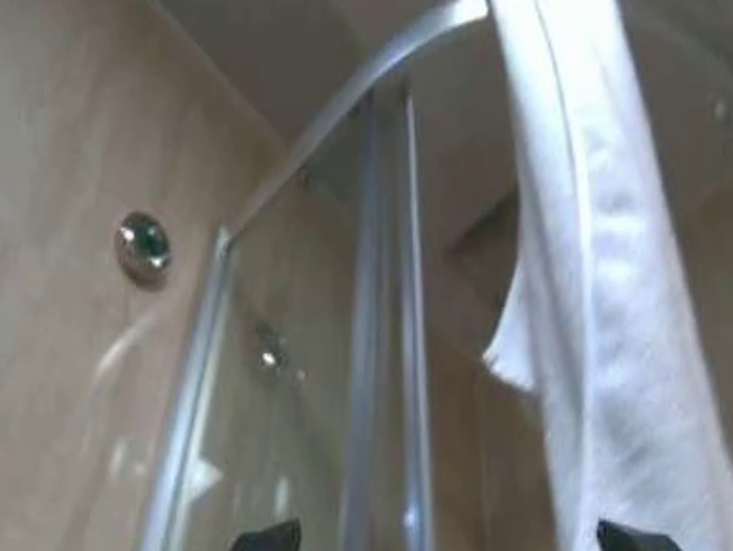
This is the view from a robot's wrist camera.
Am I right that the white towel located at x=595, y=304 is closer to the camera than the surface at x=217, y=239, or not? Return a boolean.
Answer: True
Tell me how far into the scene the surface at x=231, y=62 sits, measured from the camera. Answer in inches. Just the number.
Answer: 55
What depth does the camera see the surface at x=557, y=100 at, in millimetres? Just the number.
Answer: 613
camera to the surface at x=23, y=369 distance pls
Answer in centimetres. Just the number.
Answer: 85
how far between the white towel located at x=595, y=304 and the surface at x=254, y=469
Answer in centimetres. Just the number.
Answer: 69
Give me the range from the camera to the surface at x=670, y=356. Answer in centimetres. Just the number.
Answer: 37
